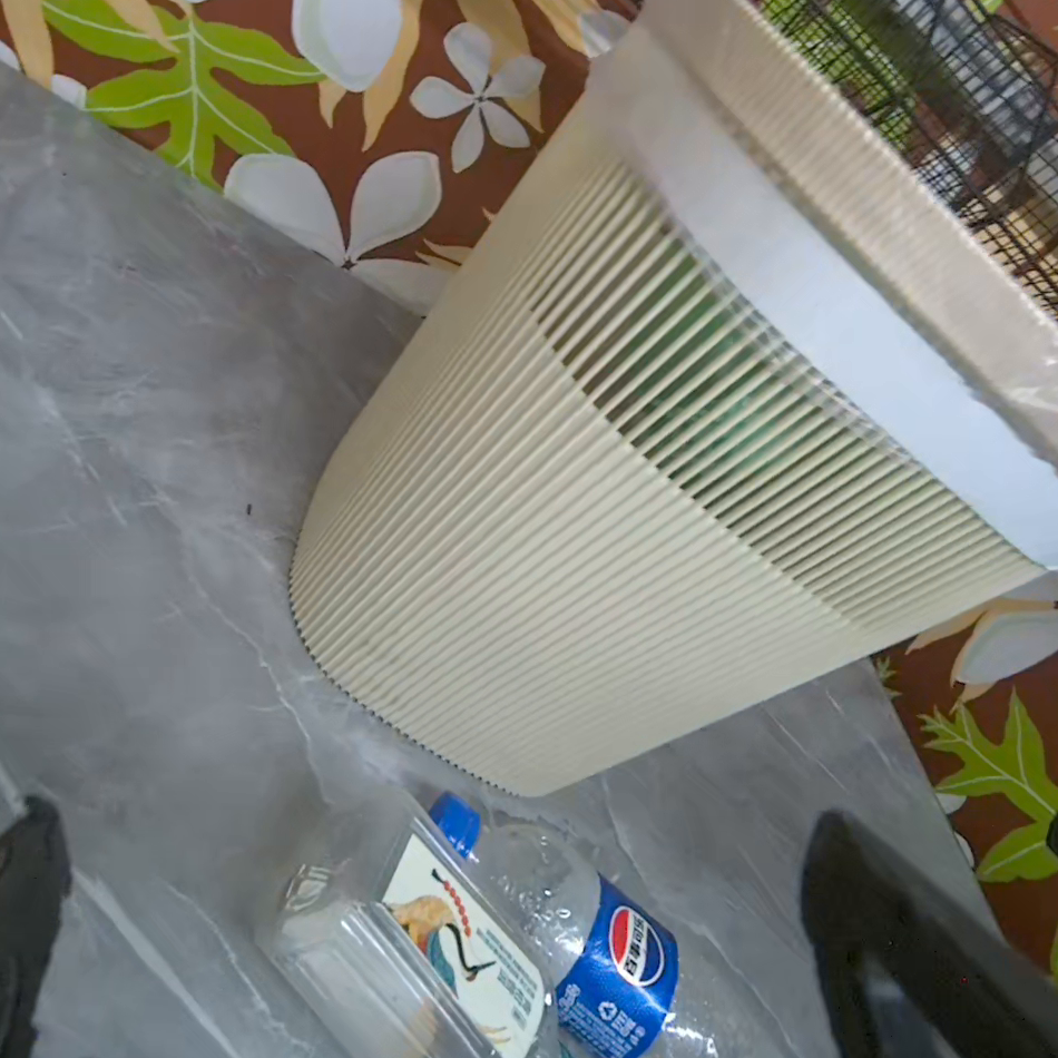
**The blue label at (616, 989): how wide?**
4.2 centimeters

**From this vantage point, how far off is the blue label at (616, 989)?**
30.0 centimeters

